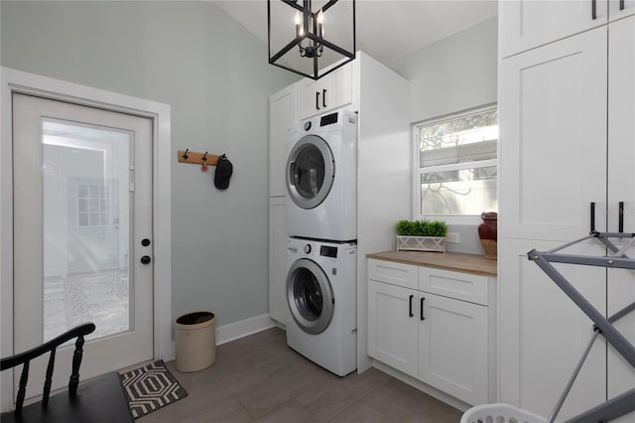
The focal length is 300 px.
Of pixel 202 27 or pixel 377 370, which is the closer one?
pixel 377 370

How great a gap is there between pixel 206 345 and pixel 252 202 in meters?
1.31

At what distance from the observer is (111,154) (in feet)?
7.26

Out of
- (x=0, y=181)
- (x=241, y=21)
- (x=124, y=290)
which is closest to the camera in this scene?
(x=0, y=181)

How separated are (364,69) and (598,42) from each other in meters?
1.29

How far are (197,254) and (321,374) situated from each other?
4.63 feet

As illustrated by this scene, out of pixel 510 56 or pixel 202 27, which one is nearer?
pixel 510 56

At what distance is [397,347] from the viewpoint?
2029 mm

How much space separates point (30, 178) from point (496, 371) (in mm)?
3016

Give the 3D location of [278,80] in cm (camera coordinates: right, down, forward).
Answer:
(-41, -138, 314)

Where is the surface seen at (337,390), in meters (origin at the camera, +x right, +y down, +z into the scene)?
(0.14, 1.19, 1.97)

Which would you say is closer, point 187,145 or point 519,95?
point 519,95

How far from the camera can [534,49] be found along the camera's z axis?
1.43m

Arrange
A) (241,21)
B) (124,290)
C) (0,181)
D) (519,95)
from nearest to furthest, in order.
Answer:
(519,95)
(0,181)
(124,290)
(241,21)

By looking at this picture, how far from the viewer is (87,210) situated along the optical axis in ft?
6.95

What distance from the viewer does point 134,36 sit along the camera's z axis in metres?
2.24

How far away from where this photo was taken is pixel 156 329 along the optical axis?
238 cm

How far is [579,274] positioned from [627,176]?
45 centimetres

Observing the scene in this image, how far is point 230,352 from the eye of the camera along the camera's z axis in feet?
8.30

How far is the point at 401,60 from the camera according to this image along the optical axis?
2754mm

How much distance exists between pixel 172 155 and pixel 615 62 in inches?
107

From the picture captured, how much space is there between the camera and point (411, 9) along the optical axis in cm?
231

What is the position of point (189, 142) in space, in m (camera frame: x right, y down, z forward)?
(-1.09, -0.59, 2.53)
